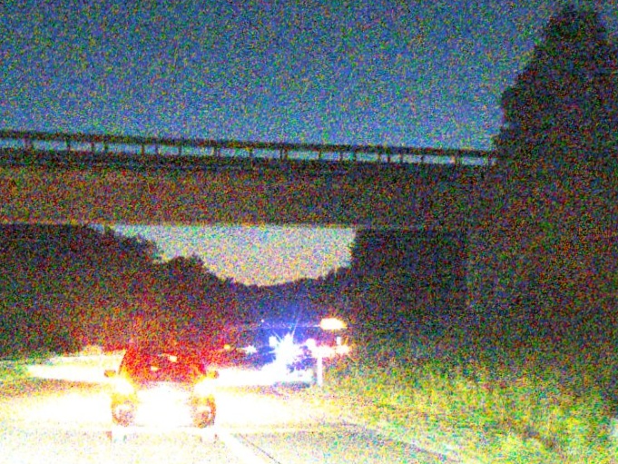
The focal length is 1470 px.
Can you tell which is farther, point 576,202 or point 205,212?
point 205,212

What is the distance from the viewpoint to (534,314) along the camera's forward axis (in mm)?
47410

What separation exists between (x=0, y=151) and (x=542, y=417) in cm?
2530

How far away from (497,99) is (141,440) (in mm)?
48084

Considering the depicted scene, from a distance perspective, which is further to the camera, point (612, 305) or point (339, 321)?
point (339, 321)

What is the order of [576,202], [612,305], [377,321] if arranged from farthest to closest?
[377,321] > [576,202] > [612,305]

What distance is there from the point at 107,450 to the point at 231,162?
3006cm

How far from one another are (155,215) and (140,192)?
956mm

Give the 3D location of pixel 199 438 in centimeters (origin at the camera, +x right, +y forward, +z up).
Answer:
(-176, 2365, -319)

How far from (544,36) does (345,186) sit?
72.9 ft

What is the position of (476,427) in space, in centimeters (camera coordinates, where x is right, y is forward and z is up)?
(288, 2579, -322)

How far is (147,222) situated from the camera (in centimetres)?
5135

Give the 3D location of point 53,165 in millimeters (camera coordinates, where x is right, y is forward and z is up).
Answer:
(-8014, 45912, 2032)

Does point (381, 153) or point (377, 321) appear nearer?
point (381, 153)

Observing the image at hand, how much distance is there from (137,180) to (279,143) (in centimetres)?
552

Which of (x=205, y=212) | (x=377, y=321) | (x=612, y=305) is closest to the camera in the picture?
(x=612, y=305)

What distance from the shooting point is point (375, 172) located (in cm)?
5222

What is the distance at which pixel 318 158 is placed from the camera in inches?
2014

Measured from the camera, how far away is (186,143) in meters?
48.8

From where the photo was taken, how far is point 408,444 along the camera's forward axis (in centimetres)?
2317

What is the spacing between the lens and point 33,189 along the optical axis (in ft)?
150

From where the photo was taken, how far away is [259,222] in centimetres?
5209

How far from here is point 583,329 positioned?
3912 cm
